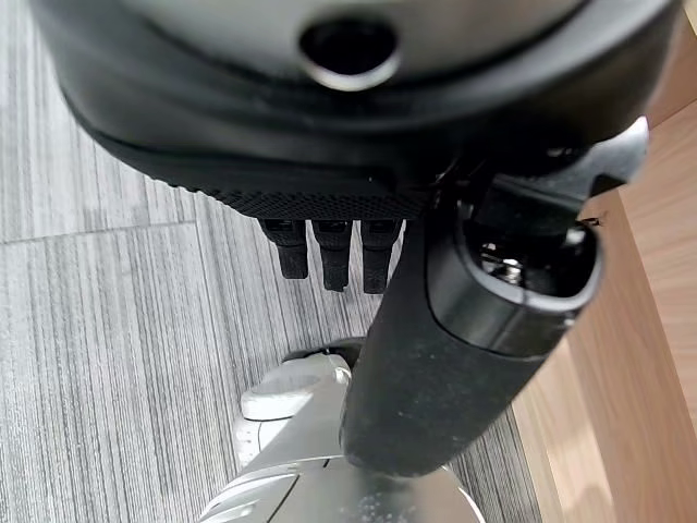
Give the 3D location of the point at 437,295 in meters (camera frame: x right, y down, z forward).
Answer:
(0.013, 0.004, 0.060)

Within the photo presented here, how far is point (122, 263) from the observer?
53.3cm

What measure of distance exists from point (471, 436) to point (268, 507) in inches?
3.59

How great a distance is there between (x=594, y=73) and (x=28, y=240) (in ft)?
2.392

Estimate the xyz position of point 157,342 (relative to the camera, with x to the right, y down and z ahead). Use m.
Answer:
(-0.323, 0.105, 0.519)

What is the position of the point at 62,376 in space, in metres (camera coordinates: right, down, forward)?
(-0.445, 0.149, 0.488)

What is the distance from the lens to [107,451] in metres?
0.483

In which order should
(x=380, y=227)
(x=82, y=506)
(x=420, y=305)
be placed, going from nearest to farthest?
(x=420, y=305) < (x=380, y=227) < (x=82, y=506)

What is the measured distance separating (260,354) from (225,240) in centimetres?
20.4

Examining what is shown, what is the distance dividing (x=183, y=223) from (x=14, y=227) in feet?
0.812

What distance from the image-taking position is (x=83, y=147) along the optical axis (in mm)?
556

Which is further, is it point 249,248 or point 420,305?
point 249,248

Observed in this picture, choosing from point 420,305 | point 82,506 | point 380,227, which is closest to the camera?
point 420,305

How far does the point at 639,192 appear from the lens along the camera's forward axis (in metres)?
0.608

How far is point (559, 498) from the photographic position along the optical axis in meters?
0.582

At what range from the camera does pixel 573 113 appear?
47mm

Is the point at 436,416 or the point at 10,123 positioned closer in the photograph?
the point at 436,416

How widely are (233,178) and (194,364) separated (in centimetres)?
54.4

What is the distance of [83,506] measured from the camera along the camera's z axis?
1.518ft

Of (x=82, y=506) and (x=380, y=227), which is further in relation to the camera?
(x=82, y=506)

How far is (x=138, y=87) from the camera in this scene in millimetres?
46

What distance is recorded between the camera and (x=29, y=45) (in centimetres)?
57.6
